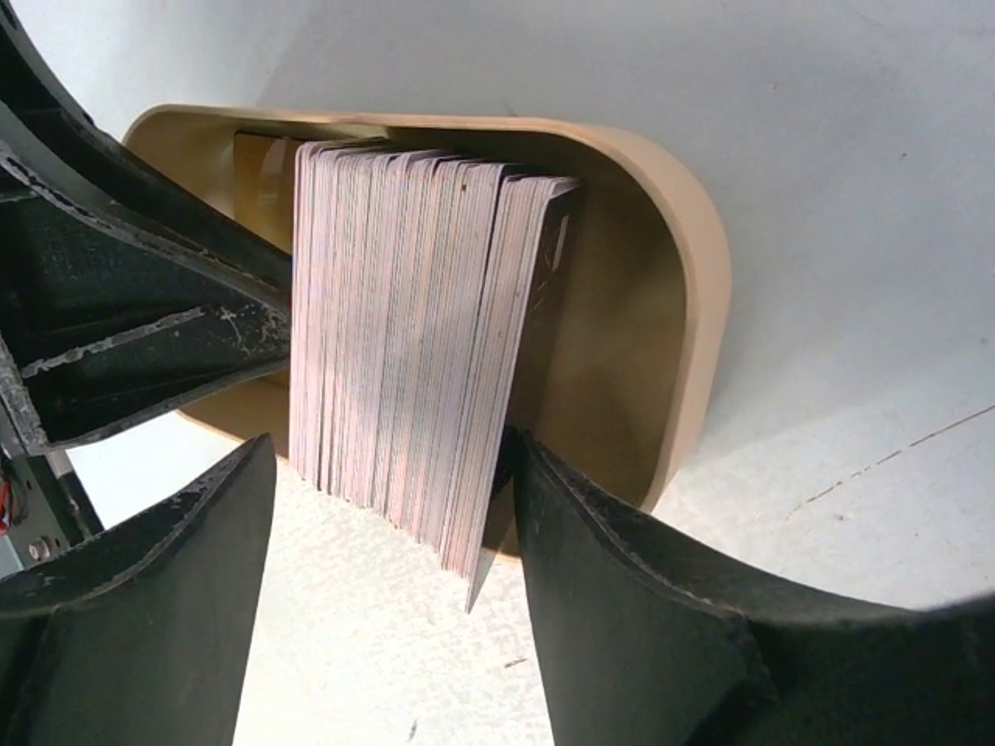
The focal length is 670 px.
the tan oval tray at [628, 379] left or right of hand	right
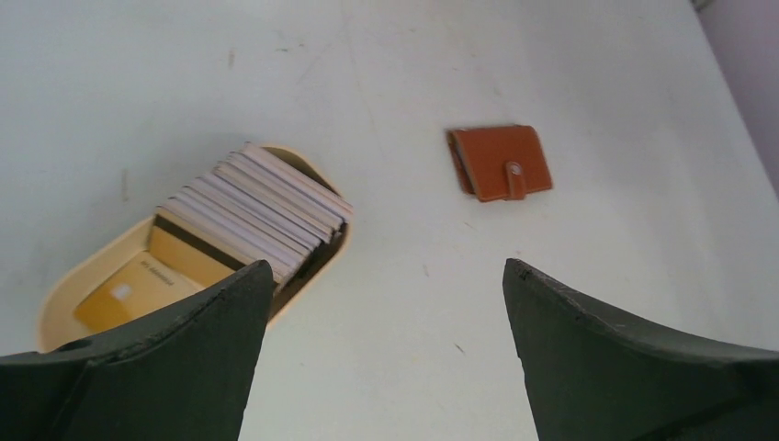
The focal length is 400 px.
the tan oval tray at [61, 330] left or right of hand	left
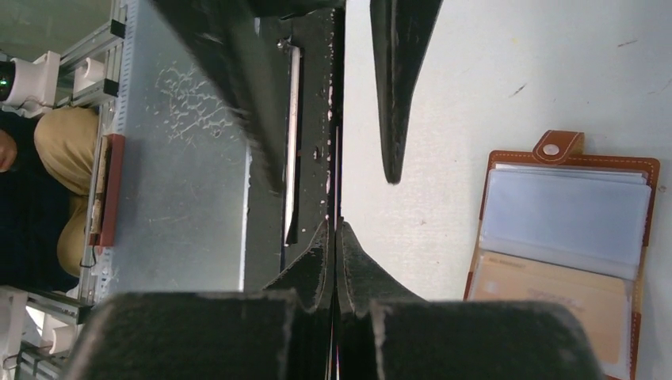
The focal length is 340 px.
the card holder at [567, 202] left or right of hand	right
